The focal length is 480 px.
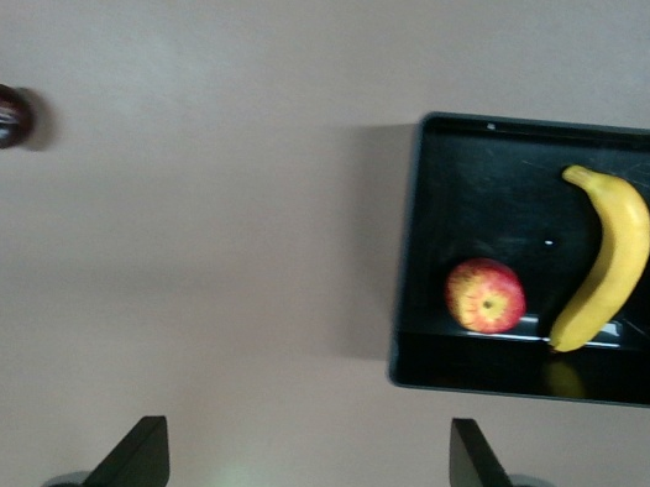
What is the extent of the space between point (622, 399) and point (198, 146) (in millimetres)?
468

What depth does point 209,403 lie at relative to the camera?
22.25 inches

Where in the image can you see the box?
[409,270]

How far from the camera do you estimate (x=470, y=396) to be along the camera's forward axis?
0.537 m

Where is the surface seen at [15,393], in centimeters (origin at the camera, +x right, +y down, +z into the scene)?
(-37.7, 18.3, 58.2)

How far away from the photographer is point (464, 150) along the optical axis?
1.530 ft

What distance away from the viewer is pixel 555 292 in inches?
19.49

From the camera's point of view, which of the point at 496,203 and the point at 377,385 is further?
the point at 377,385

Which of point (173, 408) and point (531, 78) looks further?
point (173, 408)

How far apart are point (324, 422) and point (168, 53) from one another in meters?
0.430

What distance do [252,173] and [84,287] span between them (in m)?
0.234

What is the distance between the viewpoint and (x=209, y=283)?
1.724 feet

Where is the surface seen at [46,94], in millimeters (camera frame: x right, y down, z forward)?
(-277, -148, 487)

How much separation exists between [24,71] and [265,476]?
1.708 ft

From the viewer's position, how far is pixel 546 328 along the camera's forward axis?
0.505 m

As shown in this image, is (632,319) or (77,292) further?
(77,292)

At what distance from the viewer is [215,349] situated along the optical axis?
546 millimetres

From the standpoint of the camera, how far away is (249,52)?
1.517 ft
